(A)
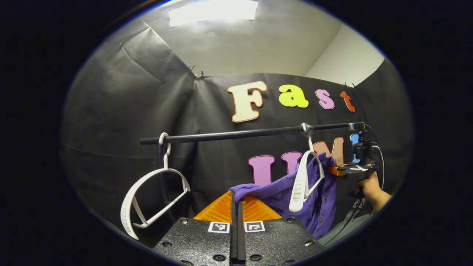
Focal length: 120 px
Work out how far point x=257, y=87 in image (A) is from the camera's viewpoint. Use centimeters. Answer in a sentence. It's roughly 72.3 cm from the lens.
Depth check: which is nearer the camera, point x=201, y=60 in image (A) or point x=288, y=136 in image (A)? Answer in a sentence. That's point x=288, y=136 in image (A).
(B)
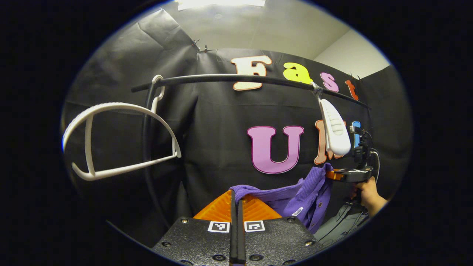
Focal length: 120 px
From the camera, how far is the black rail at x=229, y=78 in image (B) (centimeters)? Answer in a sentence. It's roughly 19.0 cm from the lens.
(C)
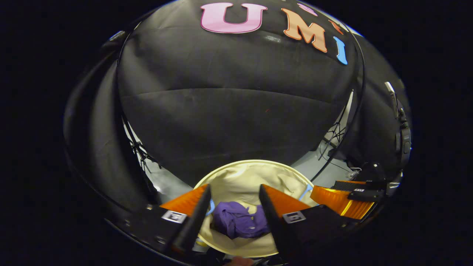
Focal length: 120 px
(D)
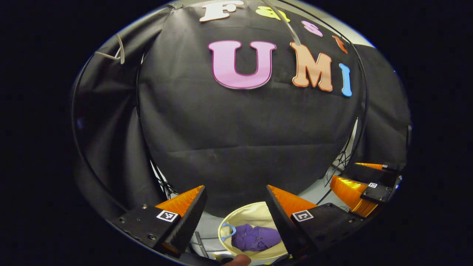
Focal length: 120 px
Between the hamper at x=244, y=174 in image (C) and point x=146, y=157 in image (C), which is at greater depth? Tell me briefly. Looks like point x=146, y=157 in image (C).
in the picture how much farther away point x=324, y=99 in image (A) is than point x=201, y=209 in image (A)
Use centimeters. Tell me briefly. 21.8 cm farther.
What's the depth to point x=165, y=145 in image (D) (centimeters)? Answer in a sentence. It's about 46.4 cm away.
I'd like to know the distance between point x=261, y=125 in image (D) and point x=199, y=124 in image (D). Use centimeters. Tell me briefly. Roughly 27.6 cm in a straight line.
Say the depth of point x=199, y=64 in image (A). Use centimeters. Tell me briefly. Depth: 159.0 cm.
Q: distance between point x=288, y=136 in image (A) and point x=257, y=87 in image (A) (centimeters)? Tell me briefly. About 41.0 cm.
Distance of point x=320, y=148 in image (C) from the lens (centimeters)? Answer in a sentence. I'd estimate 112.6 cm.
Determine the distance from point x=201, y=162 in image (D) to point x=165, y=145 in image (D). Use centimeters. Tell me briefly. Around 19.1 cm, point to point.
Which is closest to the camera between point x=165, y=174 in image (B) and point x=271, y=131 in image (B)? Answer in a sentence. Point x=165, y=174 in image (B) is nearer.
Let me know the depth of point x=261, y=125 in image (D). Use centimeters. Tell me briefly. Estimated at 52.5 cm.
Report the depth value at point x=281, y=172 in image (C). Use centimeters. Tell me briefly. 36.8 cm or so.
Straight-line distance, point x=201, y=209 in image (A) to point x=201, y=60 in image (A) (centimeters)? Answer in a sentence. My estimate is 210.8 cm.
